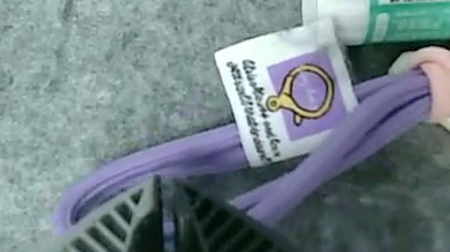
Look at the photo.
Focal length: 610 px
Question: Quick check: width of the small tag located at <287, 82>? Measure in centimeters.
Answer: It measures about 3 cm.

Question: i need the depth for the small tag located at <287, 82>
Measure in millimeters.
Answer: It's 146 mm away.

